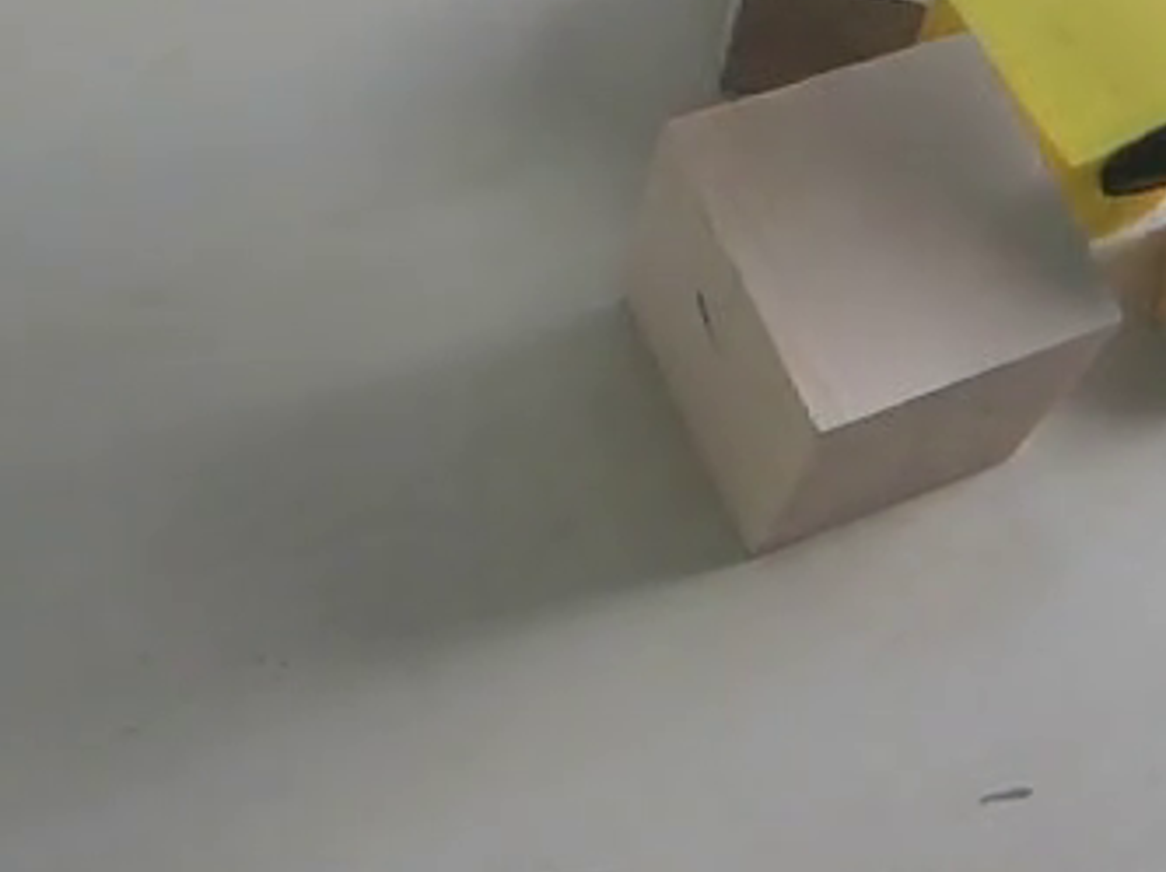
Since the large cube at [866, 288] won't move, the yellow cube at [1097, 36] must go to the left in the image to meet it.
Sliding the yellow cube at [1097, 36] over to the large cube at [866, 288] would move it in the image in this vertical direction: down.
